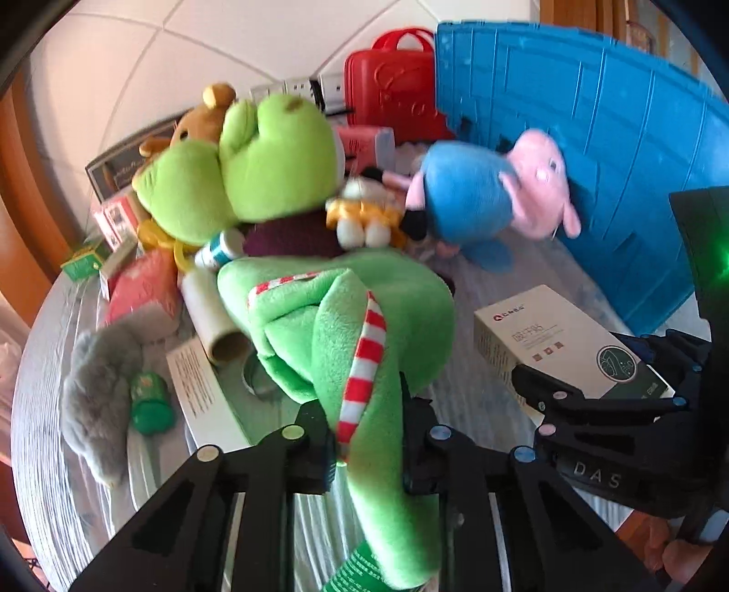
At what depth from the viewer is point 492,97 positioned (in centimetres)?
27.3

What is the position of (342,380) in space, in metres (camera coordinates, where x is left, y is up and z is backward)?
(0.006, -0.022, -0.084)

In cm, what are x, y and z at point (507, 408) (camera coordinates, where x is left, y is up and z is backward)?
(-11.2, -7.8, -18.7)

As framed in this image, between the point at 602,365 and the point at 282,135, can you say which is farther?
the point at 282,135

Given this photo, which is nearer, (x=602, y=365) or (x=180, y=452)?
(x=602, y=365)

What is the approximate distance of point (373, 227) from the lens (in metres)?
0.216

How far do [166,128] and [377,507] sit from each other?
61.6cm

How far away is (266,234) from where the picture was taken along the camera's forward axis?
8.64 inches

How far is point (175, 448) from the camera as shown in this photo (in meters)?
0.169

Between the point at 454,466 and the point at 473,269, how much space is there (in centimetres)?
25.2

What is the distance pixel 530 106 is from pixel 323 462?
0.381 meters

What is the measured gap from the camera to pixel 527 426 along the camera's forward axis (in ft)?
0.573

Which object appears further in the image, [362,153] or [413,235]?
[362,153]

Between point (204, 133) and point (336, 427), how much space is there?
0.322 m

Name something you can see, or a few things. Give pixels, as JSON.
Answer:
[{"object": "white tiled wall", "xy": [182, 59]}]

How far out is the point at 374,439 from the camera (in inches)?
3.05

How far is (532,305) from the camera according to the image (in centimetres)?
14.1

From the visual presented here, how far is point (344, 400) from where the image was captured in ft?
0.267
